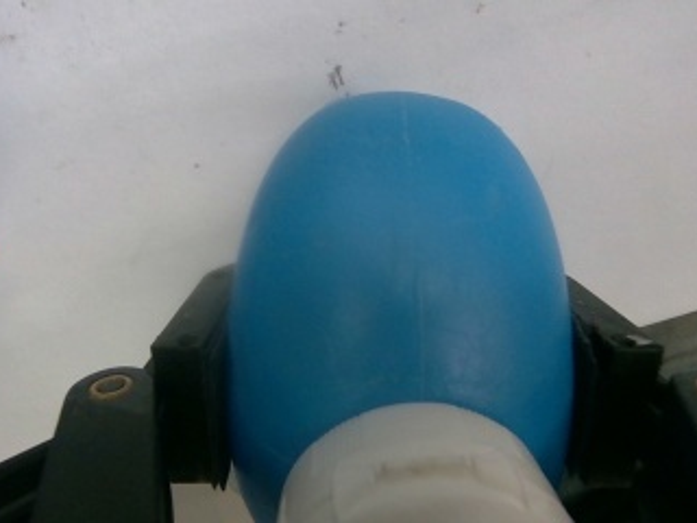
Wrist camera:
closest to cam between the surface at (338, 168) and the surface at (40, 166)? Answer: the surface at (338, 168)
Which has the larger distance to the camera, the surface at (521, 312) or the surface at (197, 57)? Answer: the surface at (197, 57)
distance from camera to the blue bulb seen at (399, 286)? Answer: approximately 7.1 cm
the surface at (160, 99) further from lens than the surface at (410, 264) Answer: yes
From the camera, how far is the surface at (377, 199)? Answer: approximately 7.6 cm
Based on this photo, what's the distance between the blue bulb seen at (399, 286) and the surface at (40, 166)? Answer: approximately 20.8 cm
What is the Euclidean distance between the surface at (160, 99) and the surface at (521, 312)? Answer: approximately 18.6 cm
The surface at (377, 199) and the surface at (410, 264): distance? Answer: approximately 1.2 cm
